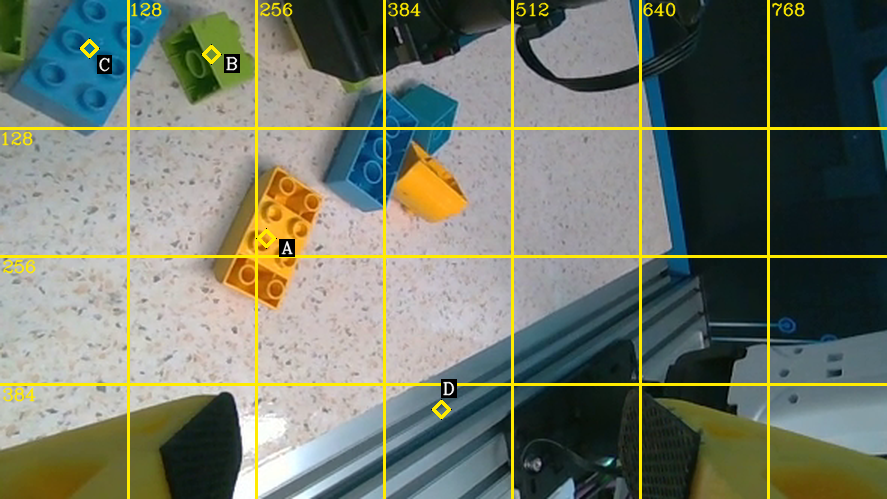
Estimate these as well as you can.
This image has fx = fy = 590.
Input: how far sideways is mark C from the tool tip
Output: 13.8 centimeters left.
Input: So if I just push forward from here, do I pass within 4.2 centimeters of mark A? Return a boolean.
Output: False
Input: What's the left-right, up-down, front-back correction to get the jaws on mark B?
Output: 9.8 centimeters left, 1.8 centimeters up, 19.0 centimeters forward.
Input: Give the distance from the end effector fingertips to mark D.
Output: ~30.5 centimeters.
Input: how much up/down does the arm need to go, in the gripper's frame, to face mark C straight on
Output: 2.6 centimeters up.
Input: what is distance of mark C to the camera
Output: ~23.1 centimeters.
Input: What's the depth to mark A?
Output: ~27.5 centimeters.
